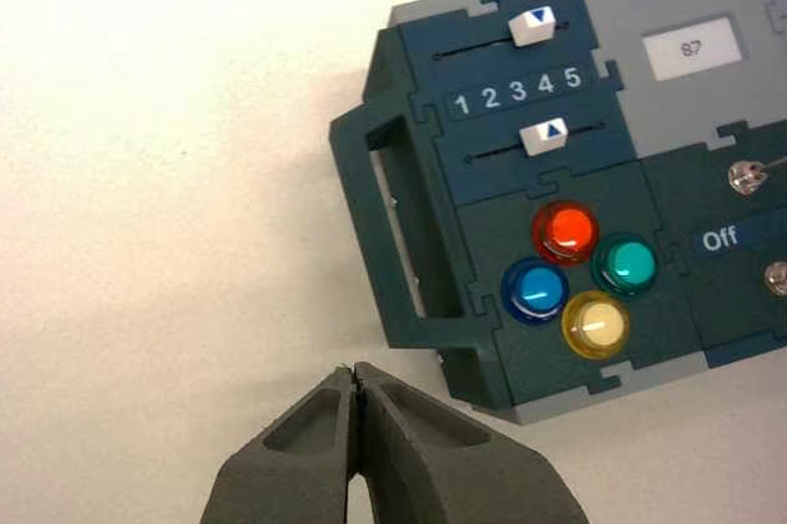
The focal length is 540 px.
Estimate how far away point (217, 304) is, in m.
0.35
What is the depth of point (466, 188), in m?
0.28
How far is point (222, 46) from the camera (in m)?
0.37
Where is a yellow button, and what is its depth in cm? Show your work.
Pixel: (593, 315)
Edge pixels: (595, 292), (595, 359)
Size in the image = 359 − 292 = 67 px
Actual size ≈ 3.4 cm
Depth = focal length × actual size ÷ size in the image = 540 × 3.4 ÷ 67 = 27.4 cm
